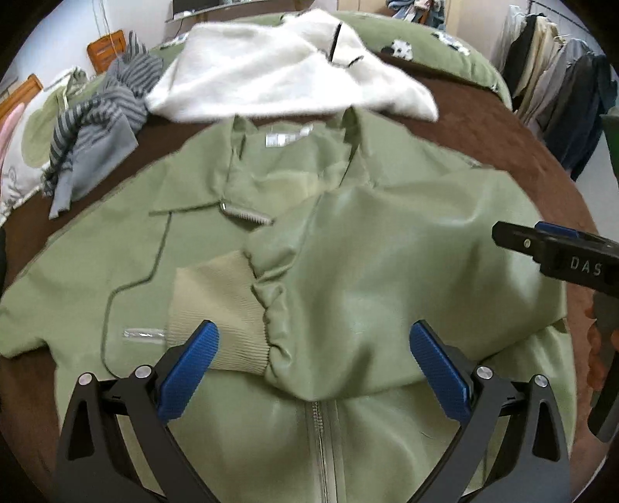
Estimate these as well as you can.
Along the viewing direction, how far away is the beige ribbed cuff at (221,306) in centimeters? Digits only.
14.6

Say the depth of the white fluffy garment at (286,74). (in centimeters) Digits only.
32.6

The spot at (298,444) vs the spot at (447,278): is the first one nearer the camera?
Yep

